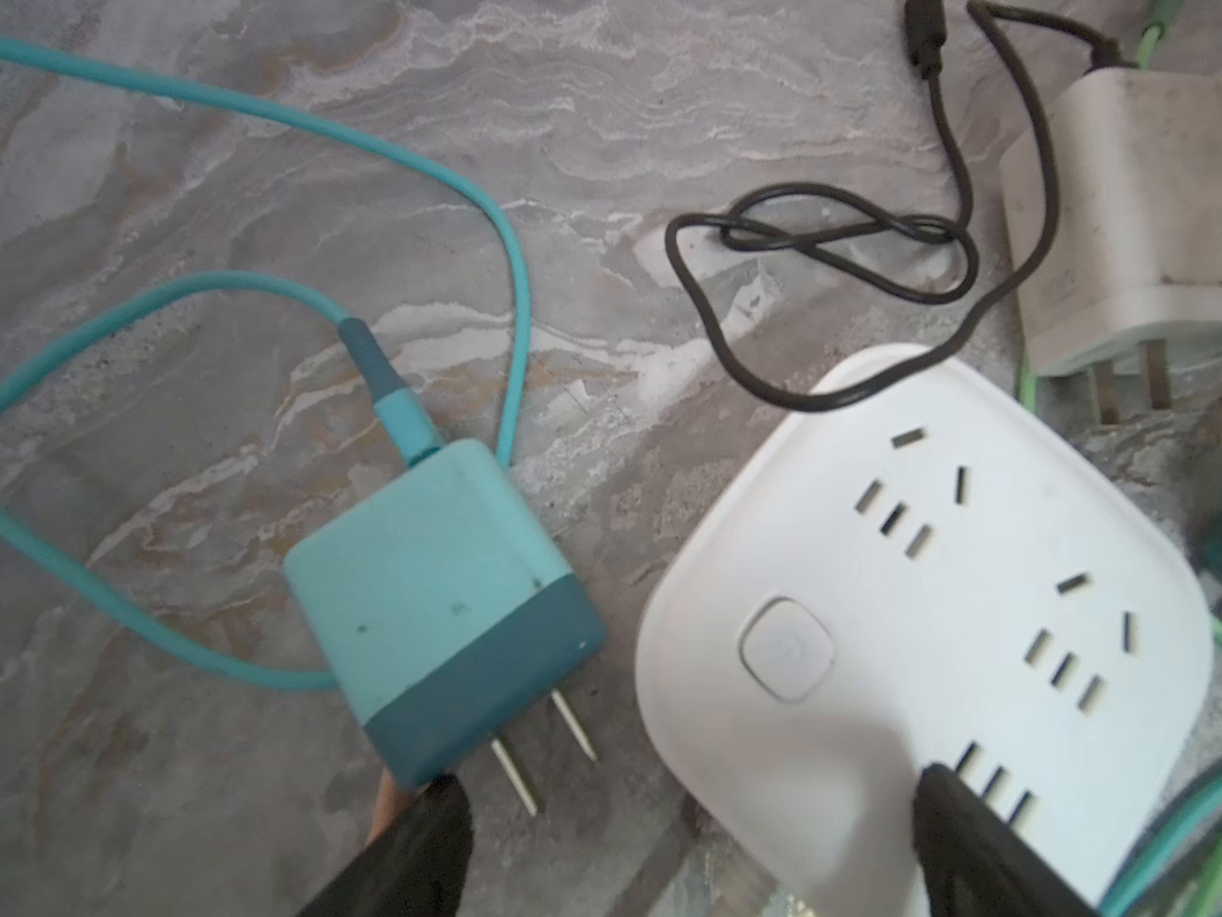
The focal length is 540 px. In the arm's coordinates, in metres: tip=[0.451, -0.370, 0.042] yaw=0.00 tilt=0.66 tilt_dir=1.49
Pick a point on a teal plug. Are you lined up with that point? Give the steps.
Teal plug: at (435, 605)
Spot straight below the gripper: (686, 799)
Gap right in the picture ≈ -0.043 m
Gap up in the picture ≈ 0.031 m
Picture right, in the arm's axes = (cos(yaw), sin(yaw)) = (cos(0.00), sin(0.00)) = (1.000, 0.000)
Picture up, in the arm's axes = (-sin(yaw), cos(yaw)) = (0.000, 1.000)
Move = gap right × picture right + gap up × picture up = -0.043 × (1.000, 0.000) + 0.031 × (0.000, 1.000) = (-0.043, 0.031) m
Goal = tip + move = (0.451, -0.370) + (-0.043, 0.031) = (0.408, -0.339) m
Distance to move = √((-0.043)² + 0.031²) = 0.053 m
Lined up (within 0.02 m)? 0.053 ≥ 0.02, so no
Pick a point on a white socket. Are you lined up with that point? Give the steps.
White socket: at (924, 597)
Spot straight below the gripper: (686, 799)
Gap right in the picture ≈ 0.046 m
Gap up in the picture ≈ 0.032 m
Picture right, in the arm's axes = (cos(yaw), sin(yaw)) = (cos(0.00), sin(0.00)) = (1.000, 0.000)
Picture up, in the arm's axes = (-sin(yaw), cos(yaw)) = (0.000, 1.000)
Move = gap right × picture right + gap up × picture up = 0.046 × (1.000, 0.000) + 0.032 × (0.000, 1.000) = (0.046, 0.032) m
Goal = tip + move = (0.451, -0.370) + (0.046, 0.032) = (0.497, -0.338) m
Distance to move = √(0.046² + 0.032²) = 0.056 m
Lined up (within 0.02 m)? 0.056 ≥ 0.02, so no
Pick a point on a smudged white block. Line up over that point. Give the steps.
Smudged white block: at (1157, 216)
Spot straight below the gripper: (686, 799)
Gap right in the picture ≈ 0.102 m
Gap up in the picture ≈ 0.106 m
Picture right, in the arm's axes = (cos(yaw), sin(yaw)) = (cos(0.00), sin(0.00)) = (1.000, 0.000)
Picture up, in the arm's axes = (-sin(yaw), cos(yaw)) = (0.000, 1.000)
Move = gap right × picture right + gap up × picture up = 0.102 × (1.000, 0.000) + 0.106 × (0.000, 1.000) = (0.102, 0.106) m
Goal = tip + move = (0.451, -0.370) + (0.102, 0.106) = (0.553, -0.264) m
Distance to move = √(0.102² + 0.106²) = 0.147 m
Lined up to begin with (within 0.02 m)? 0.147 ≥ 0.02, so no
